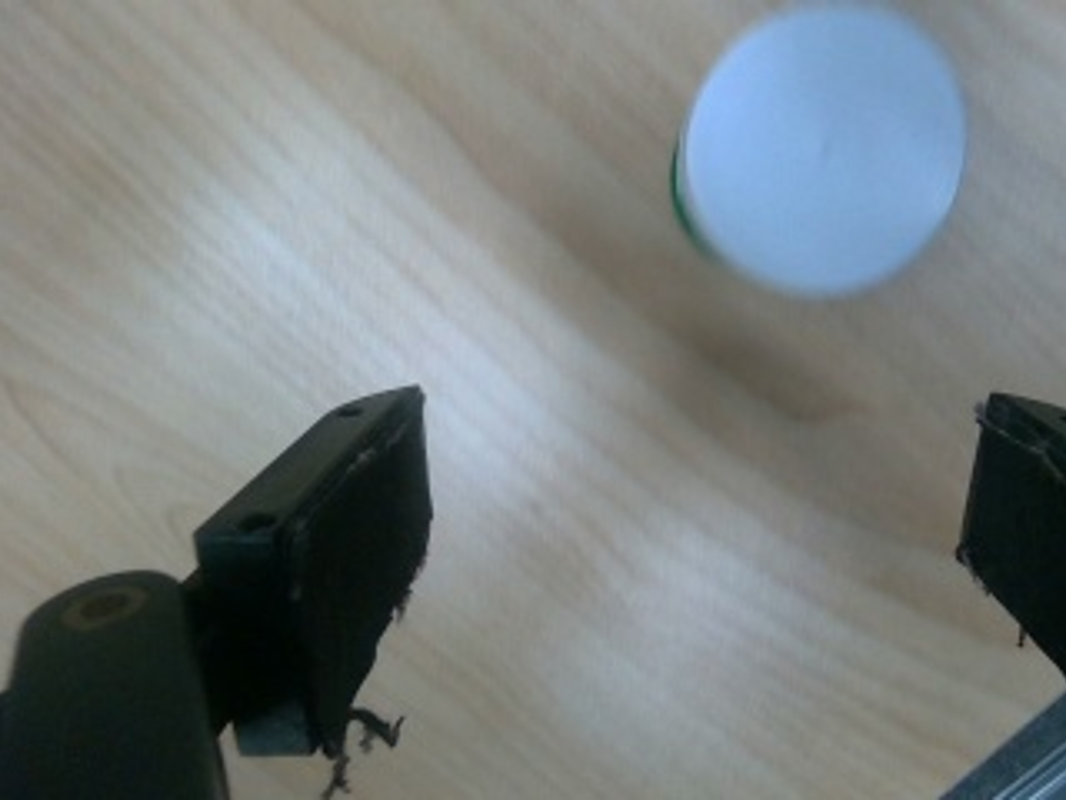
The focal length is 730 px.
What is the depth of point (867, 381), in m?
0.166
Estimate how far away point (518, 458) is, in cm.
17.1
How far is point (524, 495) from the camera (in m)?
0.173
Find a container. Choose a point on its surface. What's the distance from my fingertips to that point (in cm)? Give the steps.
Where the fingertips would meet: pixel (682, 441), depth: about 11.2 cm
Container: pixel (827, 151), depth: about 10.2 cm
Ahead = object depth - fingertip depth = 10.2 - 11.2 = -1.0 cm
Right of the fingertips: about 2.0 cm
Down from the fingertips: about -4.2 cm
Distance = sqrt(ahead^2 + right^2 + down^2) = sqrt((-1.0)^2 + 2.0^2 + (-4.2)^2) = 4.8 cm
